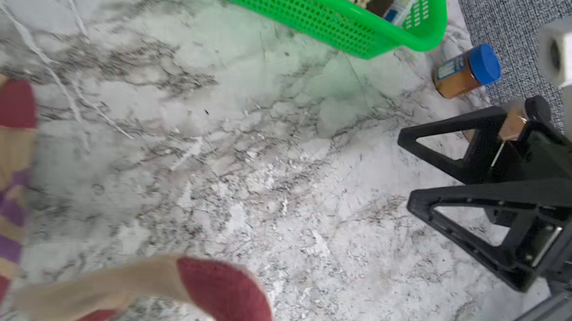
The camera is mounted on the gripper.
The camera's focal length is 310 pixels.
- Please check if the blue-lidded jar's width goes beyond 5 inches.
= No
